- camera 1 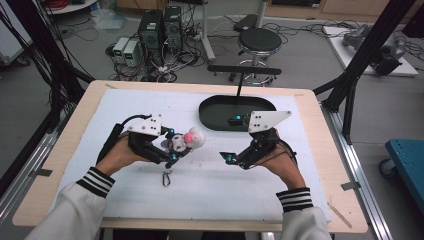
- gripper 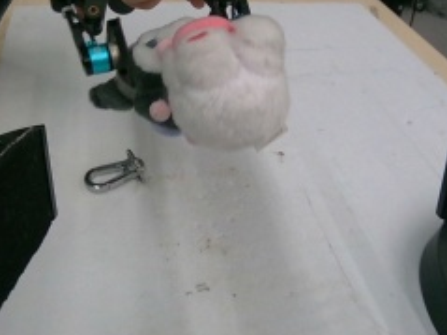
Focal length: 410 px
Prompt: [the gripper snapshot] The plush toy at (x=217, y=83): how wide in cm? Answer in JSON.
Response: {"answer_cm": 5.0}

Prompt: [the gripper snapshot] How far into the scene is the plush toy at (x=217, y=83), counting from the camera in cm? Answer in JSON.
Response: {"answer_cm": 14.8}

